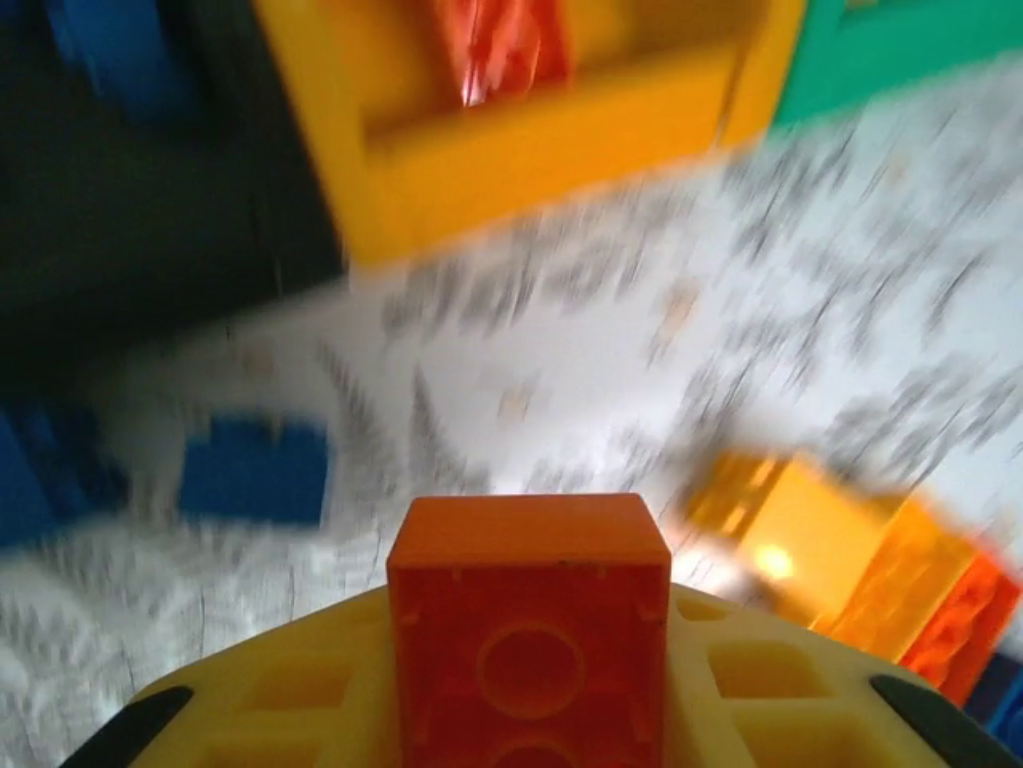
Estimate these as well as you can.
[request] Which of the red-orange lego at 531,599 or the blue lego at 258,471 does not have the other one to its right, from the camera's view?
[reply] the red-orange lego
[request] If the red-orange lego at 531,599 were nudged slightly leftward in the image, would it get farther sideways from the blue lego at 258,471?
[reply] no
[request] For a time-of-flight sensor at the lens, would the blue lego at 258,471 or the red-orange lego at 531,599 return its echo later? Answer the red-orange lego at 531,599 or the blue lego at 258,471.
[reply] the blue lego
